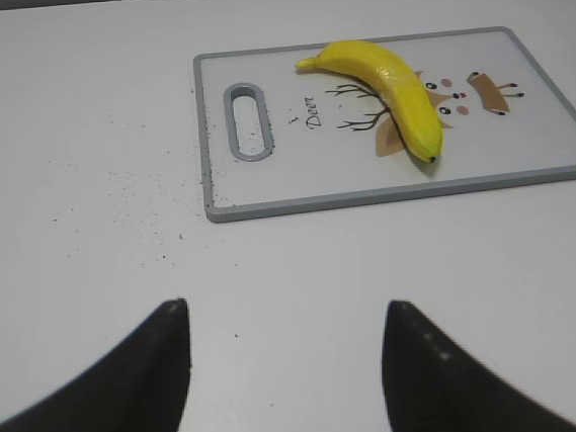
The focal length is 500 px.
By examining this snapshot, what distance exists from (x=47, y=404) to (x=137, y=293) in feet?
1.007

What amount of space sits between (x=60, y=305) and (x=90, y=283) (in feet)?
0.082

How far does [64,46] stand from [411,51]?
0.393m

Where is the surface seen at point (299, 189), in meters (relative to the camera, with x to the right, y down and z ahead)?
(0.010, -0.023, 0.426)

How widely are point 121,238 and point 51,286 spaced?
2.46 inches

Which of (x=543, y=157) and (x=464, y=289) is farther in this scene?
(x=543, y=157)

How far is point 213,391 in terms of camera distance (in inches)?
12.87

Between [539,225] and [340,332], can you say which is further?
[539,225]

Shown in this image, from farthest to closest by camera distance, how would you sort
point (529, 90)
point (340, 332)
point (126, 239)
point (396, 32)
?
1. point (396, 32)
2. point (529, 90)
3. point (126, 239)
4. point (340, 332)

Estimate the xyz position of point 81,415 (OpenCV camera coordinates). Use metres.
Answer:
(-0.030, 0.028, 0.072)

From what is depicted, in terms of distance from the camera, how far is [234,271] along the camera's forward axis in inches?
15.04

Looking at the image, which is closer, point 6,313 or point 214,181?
point 6,313

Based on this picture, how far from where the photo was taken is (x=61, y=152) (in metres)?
0.463

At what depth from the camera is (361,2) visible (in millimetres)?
612

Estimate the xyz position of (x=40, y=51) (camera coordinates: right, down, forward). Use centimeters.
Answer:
(-28.3, -18.9, 56.4)

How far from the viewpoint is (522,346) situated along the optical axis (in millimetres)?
343

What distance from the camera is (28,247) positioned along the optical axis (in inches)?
15.65

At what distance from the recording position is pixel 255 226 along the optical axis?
1.338 ft

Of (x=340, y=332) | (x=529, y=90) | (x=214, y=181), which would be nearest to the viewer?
(x=340, y=332)

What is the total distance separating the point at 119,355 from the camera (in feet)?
0.295

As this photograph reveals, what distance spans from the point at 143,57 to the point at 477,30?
373 mm

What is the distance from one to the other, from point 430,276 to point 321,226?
0.305 feet

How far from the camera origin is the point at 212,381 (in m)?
0.331
